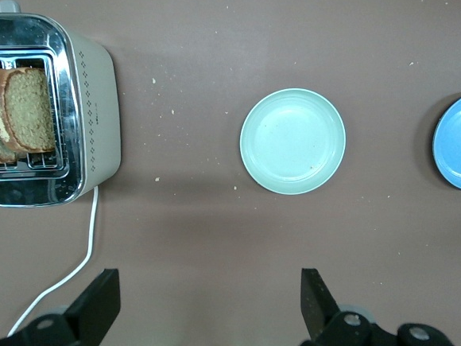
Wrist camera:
(1) How far left/right, up/down and in/out from the fingertips is the toaster (millimetres)? No need to be exact.
Solution: 257 mm left, 189 mm up, 225 mm forward
(2) How far left/right, up/down and in/out from the fingertips is the slice at pixel <20, 109> (millimetres)? No need to be exact.
Solution: 242 mm left, 103 mm up, 211 mm forward
